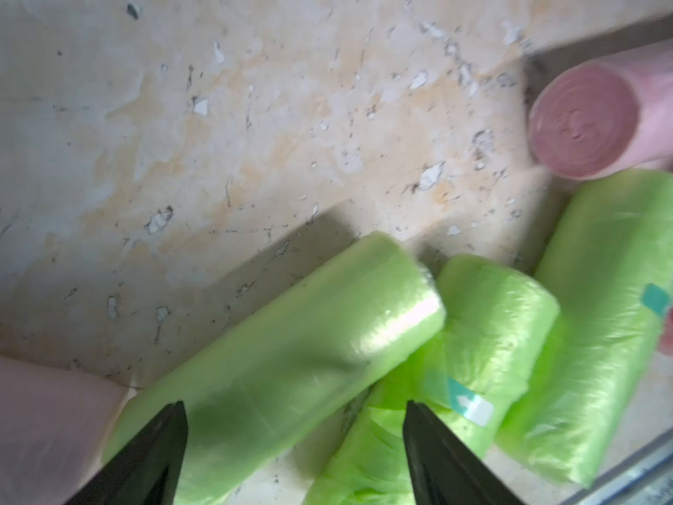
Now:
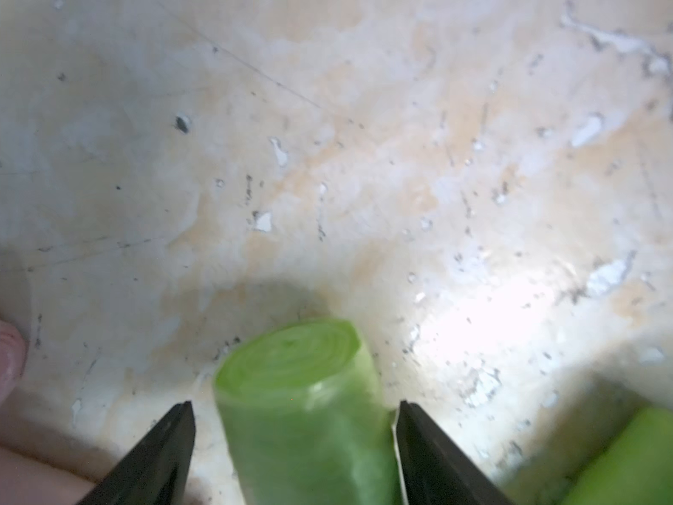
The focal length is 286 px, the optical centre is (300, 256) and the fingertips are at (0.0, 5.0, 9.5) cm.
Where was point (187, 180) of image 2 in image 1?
[133, 59]
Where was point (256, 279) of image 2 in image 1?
[191, 154]
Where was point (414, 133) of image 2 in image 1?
[318, 59]
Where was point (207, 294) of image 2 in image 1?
[143, 164]
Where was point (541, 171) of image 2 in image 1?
[394, 101]
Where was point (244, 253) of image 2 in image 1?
[182, 131]
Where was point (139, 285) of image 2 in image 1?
[72, 149]
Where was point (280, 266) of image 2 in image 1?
[212, 146]
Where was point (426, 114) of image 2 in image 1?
[326, 47]
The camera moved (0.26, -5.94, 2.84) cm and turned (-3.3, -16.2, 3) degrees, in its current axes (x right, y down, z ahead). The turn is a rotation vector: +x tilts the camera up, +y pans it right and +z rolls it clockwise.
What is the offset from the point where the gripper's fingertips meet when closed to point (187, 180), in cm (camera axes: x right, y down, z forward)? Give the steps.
In image 1: (133, 59)
Lens distortion: small, but non-square pixels can throw off triangulation
Depth ~ 11.1 cm
Right of the camera ~ -4.4 cm
Down from the camera ~ -2.8 cm
Offset = (right, down, depth) - fingertips = (-4.4, -2.8, 11.1) - (0.0, 5.0, 9.5) = (-4.4, -7.8, 1.6) cm
Would the fingertips close on that exact spot? no
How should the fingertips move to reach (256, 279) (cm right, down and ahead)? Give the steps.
In image 1: (191, 154)
Lens distortion: small
With the camera's turn undone = (191, 154) rotated by (3.3, 16.2, -3) degrees = (270, 146)
Parallax in y = 146 - 279 = -133 px
Pixels from centre = 146 - 256 = -110 px
Depth = (focal length * move down - pixels from centre * move ahead) / parallax = (286 * (-5.94) - (-110) * 2.84) / (-133) = (-1698.84 - (-312.4)) / (-133) = -1386.44 / (-133) = 10.4 cm
Right of the camera = (x - centre x) * depth / focal length = (256 - 300) * 10.4 / 286 = -1.6 cm
Down from the camera = (y - centre y) * depth / focal length = (279 - 256) * 10.4 / 286 = 0.8 cm
Offset = (right, down, depth) - fingertips = (-1.6, 0.8, 10.4) - (0.0, 5.0, 9.5) = (-1.6, -4.2, 0.9) cm
Would the fingertips close on that exact spot? no
